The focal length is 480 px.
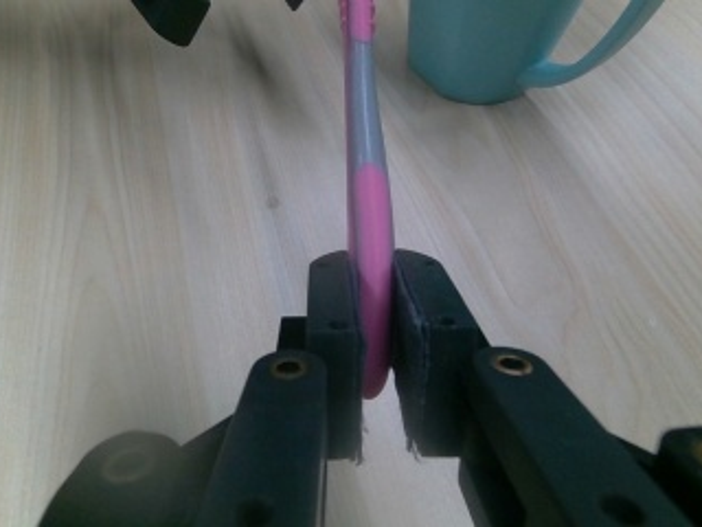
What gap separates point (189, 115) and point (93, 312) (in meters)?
0.11

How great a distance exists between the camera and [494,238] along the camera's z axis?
0.21 m

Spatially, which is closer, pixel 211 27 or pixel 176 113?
pixel 176 113

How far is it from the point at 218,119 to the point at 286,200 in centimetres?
6.5

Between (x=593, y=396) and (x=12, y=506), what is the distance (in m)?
0.20

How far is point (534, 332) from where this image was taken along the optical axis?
18.8 cm

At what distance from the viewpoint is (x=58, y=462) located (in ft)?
0.52

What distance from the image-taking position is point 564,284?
199 millimetres

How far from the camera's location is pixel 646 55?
10.84 inches

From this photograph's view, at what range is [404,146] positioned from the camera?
235 millimetres

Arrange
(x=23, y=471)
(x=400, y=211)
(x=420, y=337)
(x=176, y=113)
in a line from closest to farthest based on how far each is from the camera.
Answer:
(x=420, y=337) → (x=23, y=471) → (x=400, y=211) → (x=176, y=113)

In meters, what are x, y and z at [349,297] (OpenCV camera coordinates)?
(0.000, 0.005, 0.077)

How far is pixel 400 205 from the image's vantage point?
0.22 meters

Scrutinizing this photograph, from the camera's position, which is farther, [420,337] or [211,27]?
[211,27]

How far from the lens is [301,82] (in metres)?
0.26

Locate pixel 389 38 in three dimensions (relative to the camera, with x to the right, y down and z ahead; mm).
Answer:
(22, -130, 276)

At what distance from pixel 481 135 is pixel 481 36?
0.04m

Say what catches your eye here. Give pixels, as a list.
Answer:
- toothbrush (367,165)
